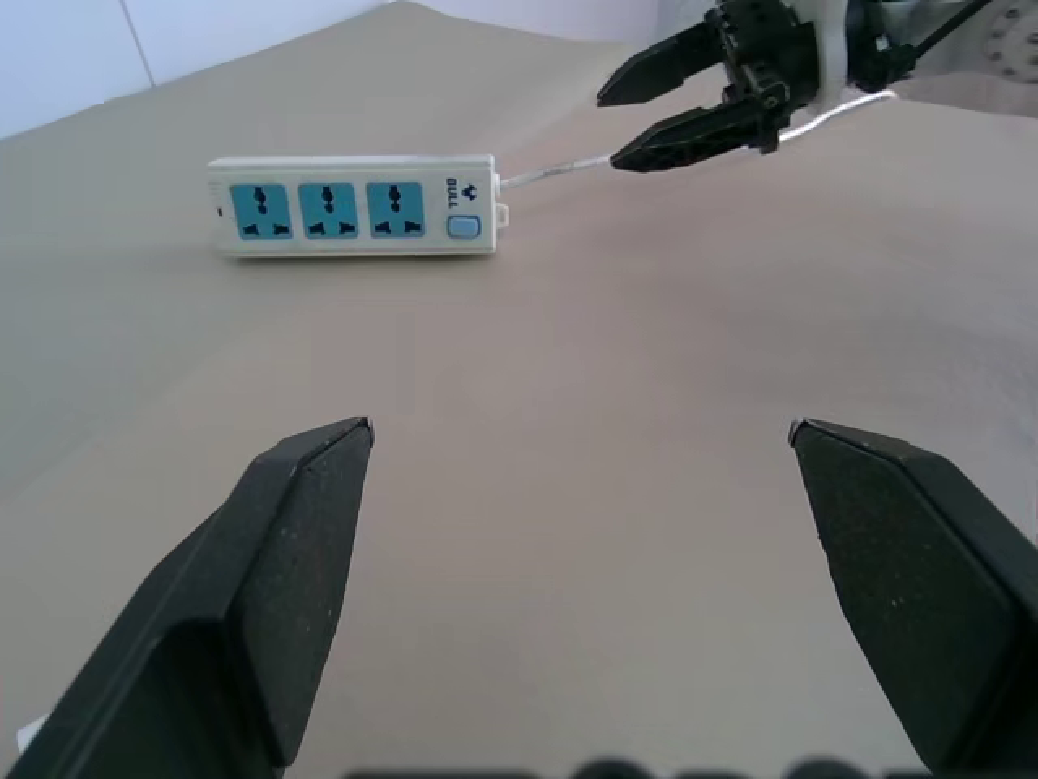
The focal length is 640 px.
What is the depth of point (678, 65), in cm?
36.5
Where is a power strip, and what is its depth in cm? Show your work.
Position in the image: (289, 206)
Endpoints: (215, 207), (499, 204)
Apparent span = √((499 - 215)² + (207 - 204)²) = 284 px
Actual span ≈ 16.6 cm
Distance = focal length × actual span / apparent span = 640 × 16.6 / 284 = 37.4 cm
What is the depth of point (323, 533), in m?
0.080
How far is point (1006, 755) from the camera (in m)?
0.062
